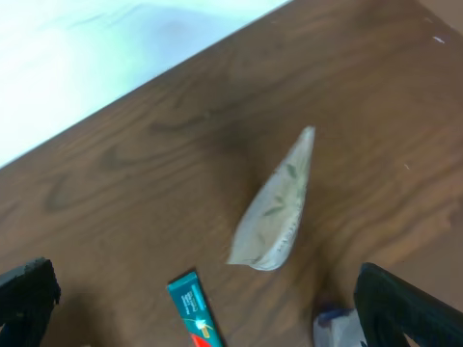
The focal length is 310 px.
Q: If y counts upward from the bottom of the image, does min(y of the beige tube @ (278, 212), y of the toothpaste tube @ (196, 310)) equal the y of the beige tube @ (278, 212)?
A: no
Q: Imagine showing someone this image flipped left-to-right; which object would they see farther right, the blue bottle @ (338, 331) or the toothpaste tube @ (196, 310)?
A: the toothpaste tube
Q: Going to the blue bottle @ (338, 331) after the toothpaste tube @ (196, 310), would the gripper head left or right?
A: right
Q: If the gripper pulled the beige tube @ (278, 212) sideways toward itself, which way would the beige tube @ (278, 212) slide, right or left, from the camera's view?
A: left
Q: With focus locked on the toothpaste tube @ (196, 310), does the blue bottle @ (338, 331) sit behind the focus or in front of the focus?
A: in front of the focus
